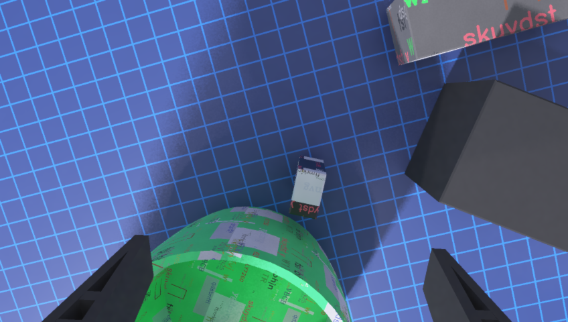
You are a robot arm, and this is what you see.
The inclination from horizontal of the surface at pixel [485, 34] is 1 degree.
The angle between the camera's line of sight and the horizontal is 81 degrees.
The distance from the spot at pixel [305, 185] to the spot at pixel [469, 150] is 8.0 cm.
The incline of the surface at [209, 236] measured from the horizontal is 89 degrees.
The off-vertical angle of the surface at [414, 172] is 0 degrees.
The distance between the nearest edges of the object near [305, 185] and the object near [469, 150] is 5.1 cm.
